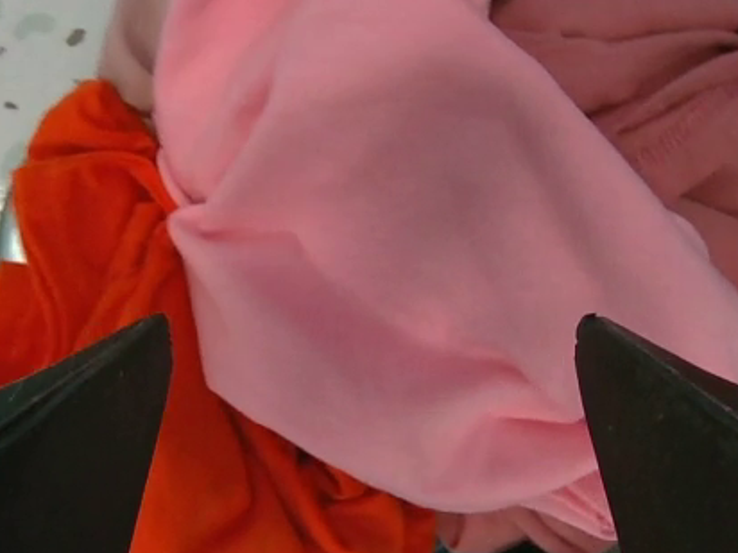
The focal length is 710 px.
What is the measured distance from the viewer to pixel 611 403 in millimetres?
127

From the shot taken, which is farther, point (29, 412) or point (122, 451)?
point (122, 451)

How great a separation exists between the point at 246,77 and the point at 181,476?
0.129m

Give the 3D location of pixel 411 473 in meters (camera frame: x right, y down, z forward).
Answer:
(0.013, 0.058, 0.211)

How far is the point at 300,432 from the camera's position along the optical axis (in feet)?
0.681

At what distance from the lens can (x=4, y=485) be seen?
0.279ft

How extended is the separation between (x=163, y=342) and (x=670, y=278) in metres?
0.128

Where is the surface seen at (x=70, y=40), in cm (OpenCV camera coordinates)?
(-14.2, -11.2, 33.1)

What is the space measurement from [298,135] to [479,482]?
0.116 meters

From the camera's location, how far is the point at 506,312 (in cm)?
20.4

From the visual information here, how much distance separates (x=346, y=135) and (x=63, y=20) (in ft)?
0.698

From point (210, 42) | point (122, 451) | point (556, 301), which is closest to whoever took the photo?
point (122, 451)

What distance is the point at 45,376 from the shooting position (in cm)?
10.8

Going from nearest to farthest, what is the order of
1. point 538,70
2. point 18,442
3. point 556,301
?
point 18,442
point 538,70
point 556,301

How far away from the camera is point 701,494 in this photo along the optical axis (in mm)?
93

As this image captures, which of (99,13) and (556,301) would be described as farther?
(99,13)

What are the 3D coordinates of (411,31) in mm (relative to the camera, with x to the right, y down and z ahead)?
(10, -61, 172)

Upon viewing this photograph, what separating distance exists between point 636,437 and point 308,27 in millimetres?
125

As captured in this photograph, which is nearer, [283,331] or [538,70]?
[538,70]

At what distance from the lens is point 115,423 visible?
0.391ft

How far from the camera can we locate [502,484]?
0.700 ft

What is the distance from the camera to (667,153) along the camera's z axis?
211 mm

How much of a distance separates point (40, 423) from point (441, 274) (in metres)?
0.132
